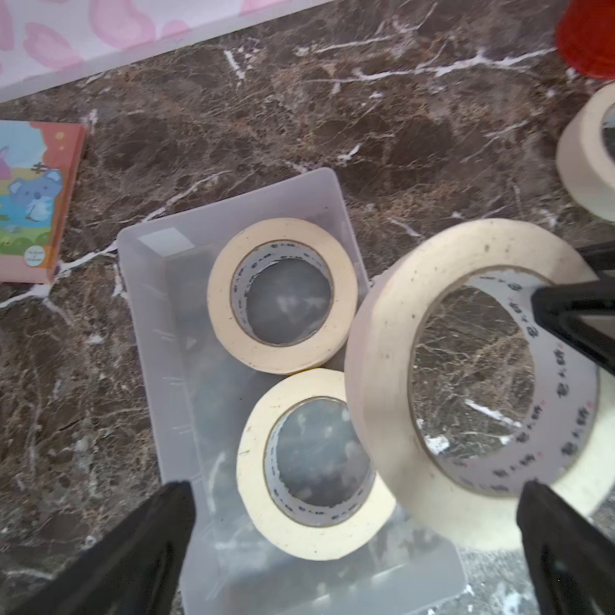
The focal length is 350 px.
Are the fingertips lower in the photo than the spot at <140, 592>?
No.
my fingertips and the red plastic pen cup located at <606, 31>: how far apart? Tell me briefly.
43.5 cm from the fingertips.
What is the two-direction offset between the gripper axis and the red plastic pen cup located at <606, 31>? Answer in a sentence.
Move the gripper 23.4 cm to the right and 15.7 cm up.
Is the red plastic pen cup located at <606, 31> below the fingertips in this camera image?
No.
